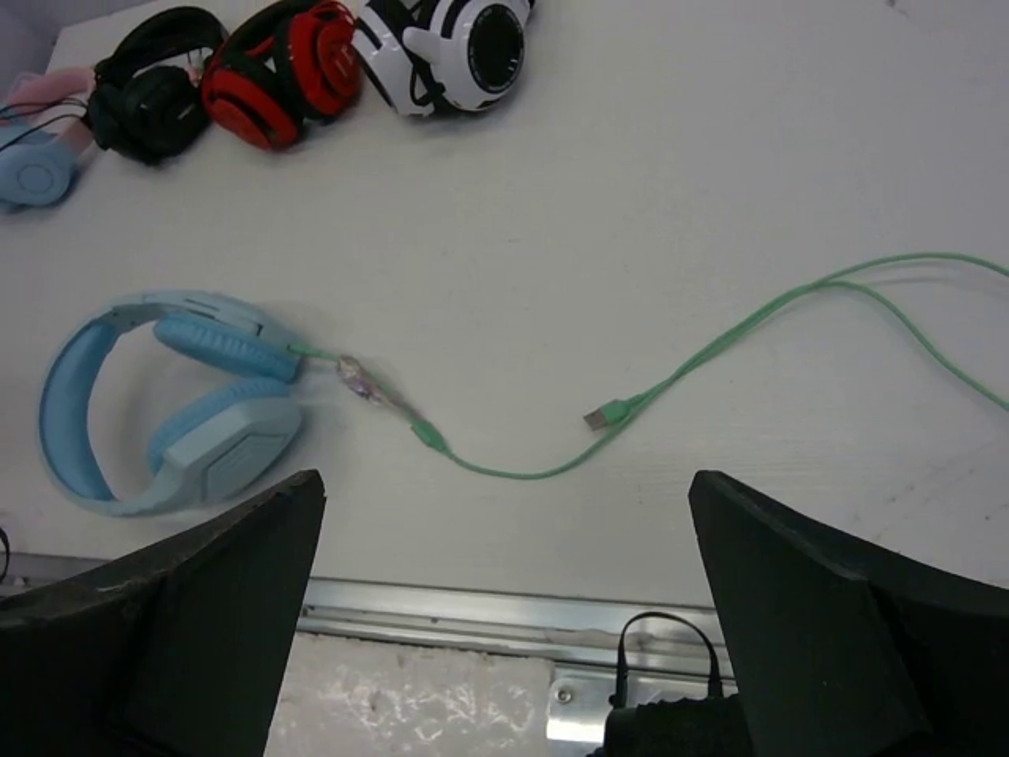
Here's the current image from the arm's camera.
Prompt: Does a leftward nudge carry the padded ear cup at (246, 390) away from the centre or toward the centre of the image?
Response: Away from the centre.

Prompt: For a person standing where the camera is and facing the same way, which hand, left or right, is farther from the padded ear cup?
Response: Right.

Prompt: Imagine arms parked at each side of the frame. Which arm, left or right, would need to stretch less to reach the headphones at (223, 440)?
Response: Left.

